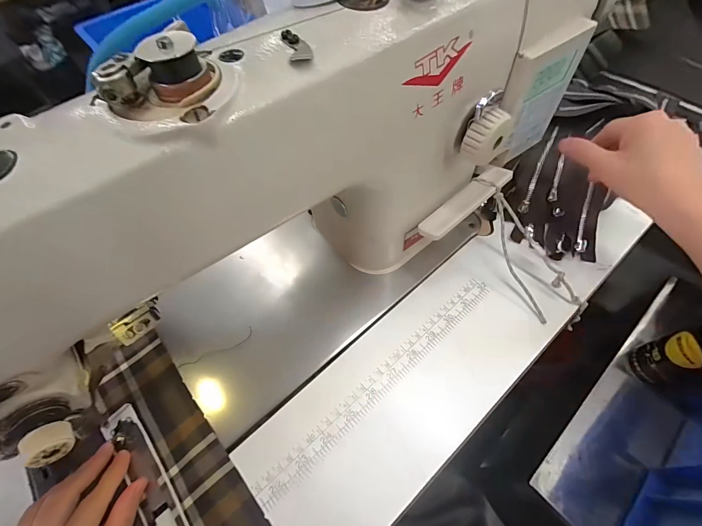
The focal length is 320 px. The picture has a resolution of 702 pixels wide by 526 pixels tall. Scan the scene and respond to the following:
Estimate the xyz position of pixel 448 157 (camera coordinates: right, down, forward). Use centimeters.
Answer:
(8.1, -8.8, 26.9)

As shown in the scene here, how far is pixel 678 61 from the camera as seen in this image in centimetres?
44.7

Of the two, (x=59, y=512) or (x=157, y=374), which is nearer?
(x=59, y=512)

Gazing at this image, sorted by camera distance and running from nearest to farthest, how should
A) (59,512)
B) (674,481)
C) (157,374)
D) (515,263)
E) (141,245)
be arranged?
(141,245), (59,512), (157,374), (515,263), (674,481)

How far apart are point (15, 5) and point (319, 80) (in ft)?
5.387

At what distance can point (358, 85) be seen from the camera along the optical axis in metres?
0.175

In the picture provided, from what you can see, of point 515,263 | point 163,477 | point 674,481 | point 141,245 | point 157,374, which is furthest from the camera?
point 674,481

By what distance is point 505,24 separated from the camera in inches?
8.49

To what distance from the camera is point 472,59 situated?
21.3 cm

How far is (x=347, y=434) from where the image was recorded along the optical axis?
0.879 feet

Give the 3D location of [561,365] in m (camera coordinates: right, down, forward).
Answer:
(0.507, 0.247, 0.781)

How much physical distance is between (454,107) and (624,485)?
1.826 feet

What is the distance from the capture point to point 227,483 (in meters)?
0.252

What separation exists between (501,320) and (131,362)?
1.166ft

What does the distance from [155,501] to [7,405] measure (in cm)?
14.9

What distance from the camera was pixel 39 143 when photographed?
0.144 m

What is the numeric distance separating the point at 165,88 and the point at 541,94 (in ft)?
0.946

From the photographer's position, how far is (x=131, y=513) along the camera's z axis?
0.777ft

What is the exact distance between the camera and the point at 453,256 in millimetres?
348

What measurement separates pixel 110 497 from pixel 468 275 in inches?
13.73

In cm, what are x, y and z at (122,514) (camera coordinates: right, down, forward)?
(-16.4, 18.1, 23.2)

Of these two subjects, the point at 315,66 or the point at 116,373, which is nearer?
the point at 315,66
